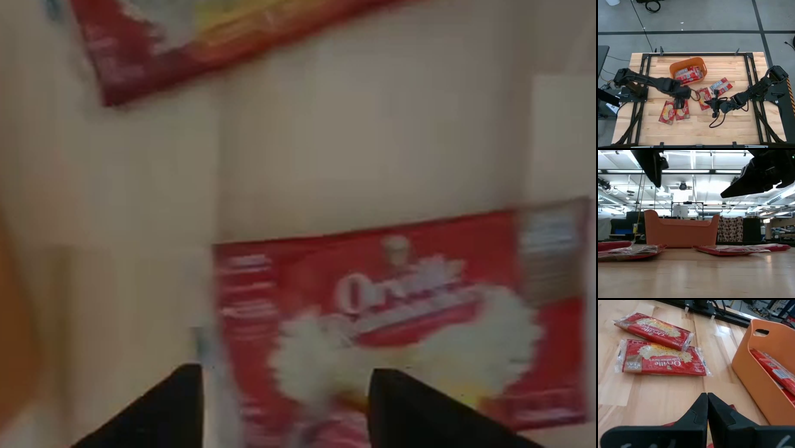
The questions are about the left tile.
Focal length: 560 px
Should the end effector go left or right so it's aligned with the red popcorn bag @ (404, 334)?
Hmm, right.
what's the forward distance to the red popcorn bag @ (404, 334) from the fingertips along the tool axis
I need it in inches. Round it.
5 in in the pointing direction.
